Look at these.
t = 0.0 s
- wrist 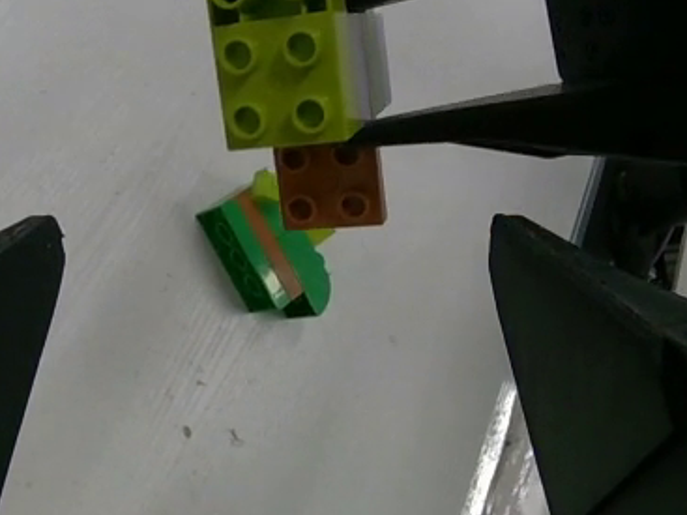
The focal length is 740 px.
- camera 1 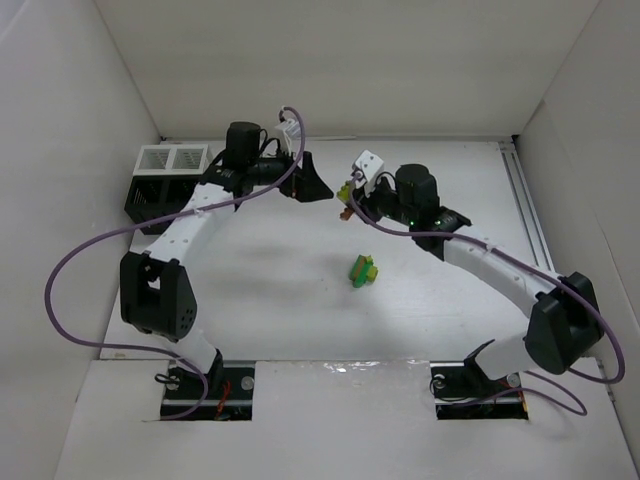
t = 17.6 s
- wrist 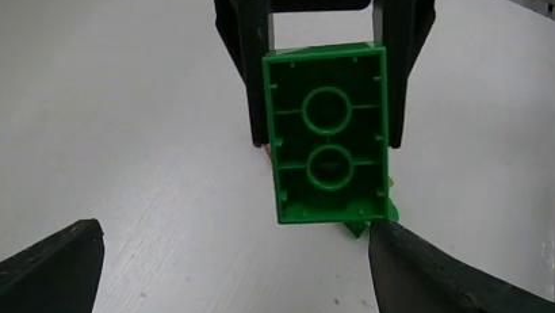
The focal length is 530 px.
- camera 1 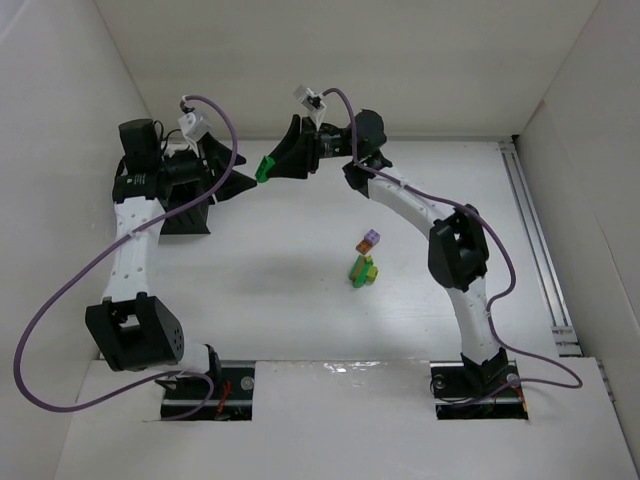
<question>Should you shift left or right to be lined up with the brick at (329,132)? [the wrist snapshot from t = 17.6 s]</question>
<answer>right</answer>
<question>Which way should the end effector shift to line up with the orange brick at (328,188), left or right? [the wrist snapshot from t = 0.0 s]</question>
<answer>right</answer>
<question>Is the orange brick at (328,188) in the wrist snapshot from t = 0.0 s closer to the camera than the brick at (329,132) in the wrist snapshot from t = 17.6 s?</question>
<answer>nope</answer>
